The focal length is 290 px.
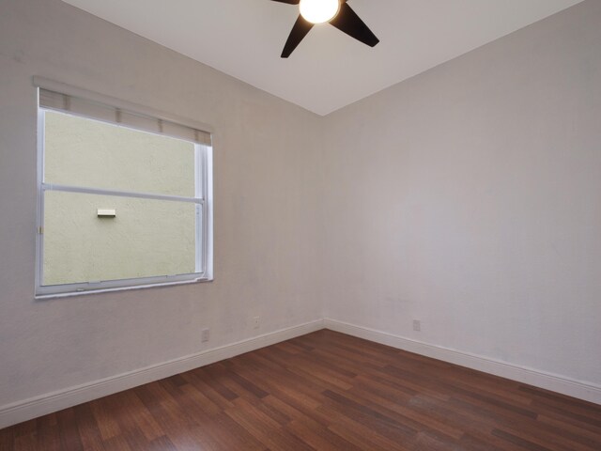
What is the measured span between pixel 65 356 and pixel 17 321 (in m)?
0.39

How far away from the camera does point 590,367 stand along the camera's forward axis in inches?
84.3

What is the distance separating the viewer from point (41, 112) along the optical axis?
2119mm

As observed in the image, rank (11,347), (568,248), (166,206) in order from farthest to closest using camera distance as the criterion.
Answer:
(166,206) > (568,248) > (11,347)

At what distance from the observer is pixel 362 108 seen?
368 centimetres

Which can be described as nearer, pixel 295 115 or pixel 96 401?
pixel 96 401

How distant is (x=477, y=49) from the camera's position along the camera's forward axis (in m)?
2.72

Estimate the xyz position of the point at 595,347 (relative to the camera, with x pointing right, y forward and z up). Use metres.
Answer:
(2.15, 2.12, -0.89)

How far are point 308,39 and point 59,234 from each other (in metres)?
2.59

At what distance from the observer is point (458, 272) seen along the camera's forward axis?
2805mm

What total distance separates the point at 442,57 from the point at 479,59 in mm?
326

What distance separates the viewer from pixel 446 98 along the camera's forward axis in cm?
293

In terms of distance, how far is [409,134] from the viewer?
3213 millimetres

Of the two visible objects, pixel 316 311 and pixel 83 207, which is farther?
pixel 316 311

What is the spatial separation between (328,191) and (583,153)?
101 inches

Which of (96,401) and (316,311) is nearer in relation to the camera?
(96,401)

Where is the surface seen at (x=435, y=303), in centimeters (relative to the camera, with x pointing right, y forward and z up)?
(137, 296, -80)

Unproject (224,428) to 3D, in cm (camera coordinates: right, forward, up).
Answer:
(-48, 186, -130)

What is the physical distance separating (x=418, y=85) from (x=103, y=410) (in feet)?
13.2

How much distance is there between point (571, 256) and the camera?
88.0 inches

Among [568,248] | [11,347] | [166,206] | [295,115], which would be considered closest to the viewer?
[11,347]

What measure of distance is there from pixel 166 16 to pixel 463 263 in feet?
11.0

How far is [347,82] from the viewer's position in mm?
3287
